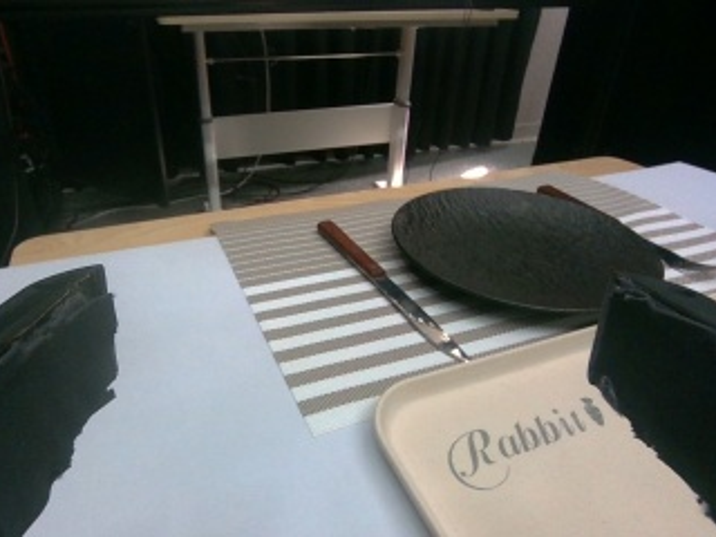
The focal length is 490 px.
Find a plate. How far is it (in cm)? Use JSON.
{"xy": [524, 245], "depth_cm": 41.9}
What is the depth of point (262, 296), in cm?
36.8
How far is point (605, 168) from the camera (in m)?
0.66
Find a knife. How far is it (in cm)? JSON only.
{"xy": [385, 287], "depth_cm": 37.1}
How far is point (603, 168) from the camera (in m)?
0.66
